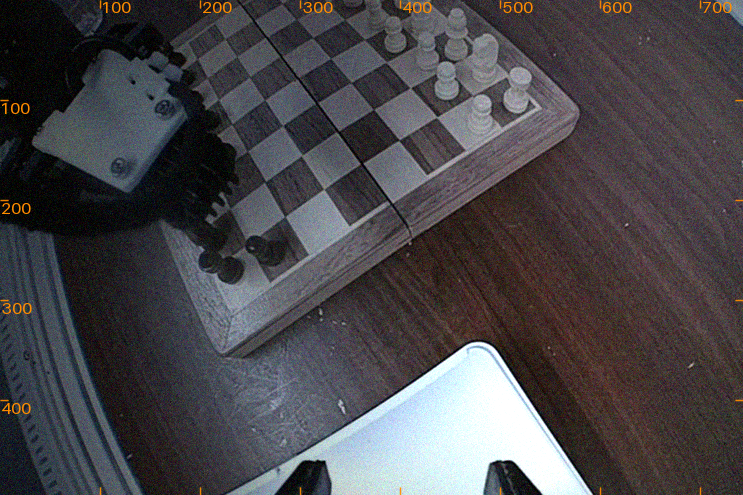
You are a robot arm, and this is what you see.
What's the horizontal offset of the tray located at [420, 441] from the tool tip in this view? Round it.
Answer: right 1 cm
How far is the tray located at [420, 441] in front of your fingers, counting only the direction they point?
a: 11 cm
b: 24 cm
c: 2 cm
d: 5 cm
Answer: a
